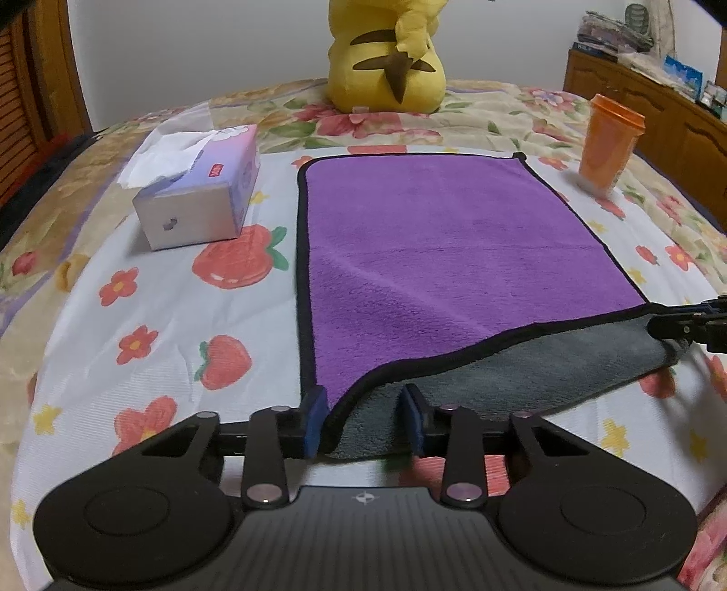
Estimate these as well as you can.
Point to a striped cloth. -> Not found.
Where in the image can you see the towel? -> column 445, row 255
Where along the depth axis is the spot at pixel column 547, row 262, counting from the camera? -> About 25.4 centimetres.
